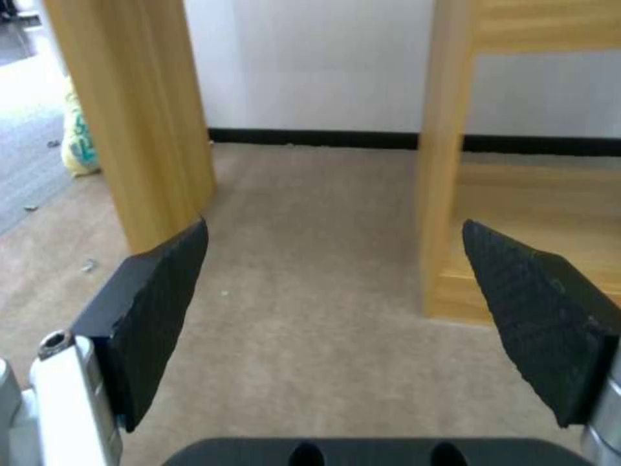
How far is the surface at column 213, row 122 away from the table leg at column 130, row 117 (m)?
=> 0.635 m.
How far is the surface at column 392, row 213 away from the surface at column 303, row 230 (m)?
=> 0.258 m.
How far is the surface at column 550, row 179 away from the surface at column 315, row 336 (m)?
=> 0.673 m.
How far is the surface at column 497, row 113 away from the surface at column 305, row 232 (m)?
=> 0.714 m.
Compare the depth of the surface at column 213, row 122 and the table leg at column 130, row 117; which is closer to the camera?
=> The table leg at column 130, row 117.
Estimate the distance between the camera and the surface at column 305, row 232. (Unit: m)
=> 0.861 m.
